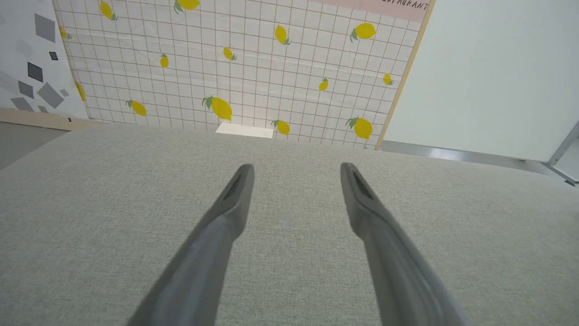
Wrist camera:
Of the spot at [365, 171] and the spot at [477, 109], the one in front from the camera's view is the spot at [365, 171].
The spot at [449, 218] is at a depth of 28.1 centimeters.
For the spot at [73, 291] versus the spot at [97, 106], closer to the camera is the spot at [73, 291].
